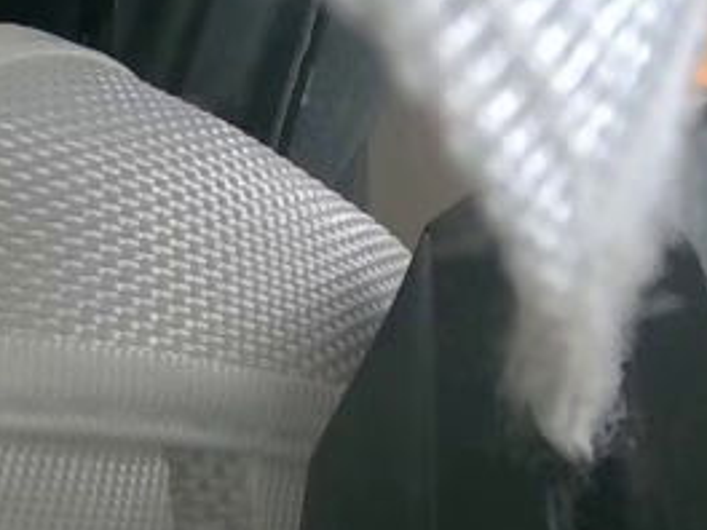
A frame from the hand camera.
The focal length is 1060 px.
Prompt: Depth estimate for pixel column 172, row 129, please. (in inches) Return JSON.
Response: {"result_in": 3.6}

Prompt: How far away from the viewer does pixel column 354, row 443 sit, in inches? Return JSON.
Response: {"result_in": 2.6}

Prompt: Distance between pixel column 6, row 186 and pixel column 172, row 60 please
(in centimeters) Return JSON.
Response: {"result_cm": 3.3}

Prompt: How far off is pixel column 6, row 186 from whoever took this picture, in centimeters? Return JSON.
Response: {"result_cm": 8.1}

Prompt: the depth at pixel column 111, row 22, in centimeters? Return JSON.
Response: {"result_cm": 11.3}

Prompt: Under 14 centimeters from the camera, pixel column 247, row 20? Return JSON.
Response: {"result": true}

